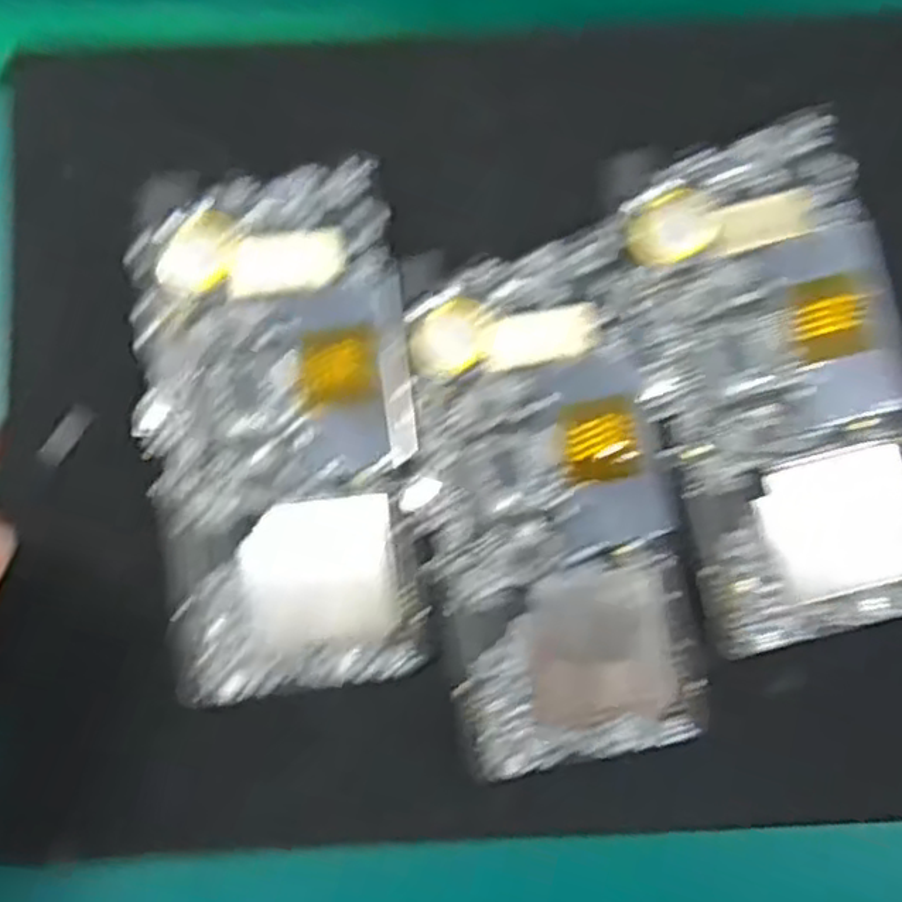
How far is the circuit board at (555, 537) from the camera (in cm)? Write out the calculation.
Opposite edges: (493, 259), (597, 761)
Physical size ≈ 15.5 cm
Apparent size = √((597 − 493)² + (761 − 259)²) = 513 px
Focal length ≈ 910 px
Distance = focal length × physical size / apparent size = 910 × 15.5 / 513 = 27.5 cm
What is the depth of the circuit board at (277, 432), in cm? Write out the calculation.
Opposite edges: (246, 175), (298, 691)
Physical size ≈ 15.5 cm
Apparent size = √((298 − 246)² + (691 − 175)²) = 519 px
Distance = focal length × physical size / apparent size = 910 × 15.5 / 519 = 27.2 cm
